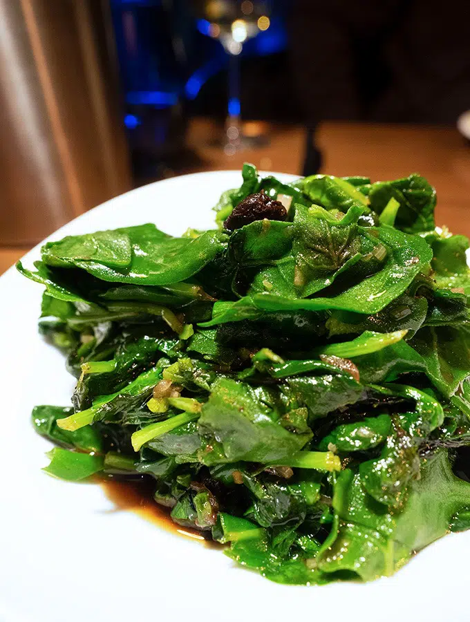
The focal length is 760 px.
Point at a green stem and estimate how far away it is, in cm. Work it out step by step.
Pixel: (104, 400)
Endpoints: (62, 428), (160, 371)
Size in pixels = √((160 - 62)² + (428 - 371)²) = 113 px
Real size ≈ 4.4 cm
Depth = focal length × real size / size in pixels = 760 × 4.4 / 113 = 29.6 cm
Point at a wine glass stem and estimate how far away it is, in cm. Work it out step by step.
Pixel: (233, 92)
Endpoints: (233, 54), (233, 126)
Size in pixels = 126 - 54 = 72 px
Real size ≈ 6.6 cm
Depth = focal length × real size / size in pixels = 760 × 6.6 / 72 = 69.7 cm
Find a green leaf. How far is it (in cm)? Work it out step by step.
Pixel: (349, 299)
Endpoints: (204, 326), (430, 260)
Size in pixels = √((430 - 204)² + (326 - 260)²) = 235 px
Real size ≈ 8.7 cm
Depth = focal length × real size / size in pixels = 760 × 8.7 / 235 = 28.1 cm
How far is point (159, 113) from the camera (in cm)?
56.3
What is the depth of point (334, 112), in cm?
85.0
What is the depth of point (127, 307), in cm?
30.9
